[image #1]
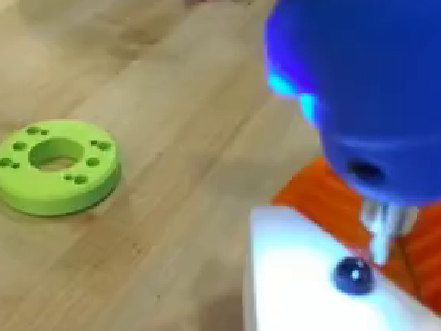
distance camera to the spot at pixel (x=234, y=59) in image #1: 57 cm
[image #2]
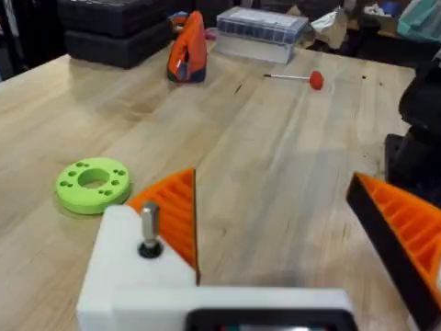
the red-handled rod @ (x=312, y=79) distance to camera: 72 cm
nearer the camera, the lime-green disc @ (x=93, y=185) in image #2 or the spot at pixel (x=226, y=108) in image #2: The lime-green disc @ (x=93, y=185) in image #2
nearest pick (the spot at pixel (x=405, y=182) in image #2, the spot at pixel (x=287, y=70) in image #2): The spot at pixel (x=405, y=182) in image #2
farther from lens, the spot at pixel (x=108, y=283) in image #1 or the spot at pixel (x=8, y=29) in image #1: The spot at pixel (x=8, y=29) in image #1
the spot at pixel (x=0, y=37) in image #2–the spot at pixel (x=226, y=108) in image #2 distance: 230 cm
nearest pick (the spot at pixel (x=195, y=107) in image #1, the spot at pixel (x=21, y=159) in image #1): The spot at pixel (x=21, y=159) in image #1
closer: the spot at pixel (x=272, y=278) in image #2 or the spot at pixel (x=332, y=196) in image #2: The spot at pixel (x=272, y=278) in image #2
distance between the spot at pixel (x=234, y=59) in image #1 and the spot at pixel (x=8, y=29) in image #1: 24 cm
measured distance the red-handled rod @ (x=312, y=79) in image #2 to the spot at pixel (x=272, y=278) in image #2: 51 cm
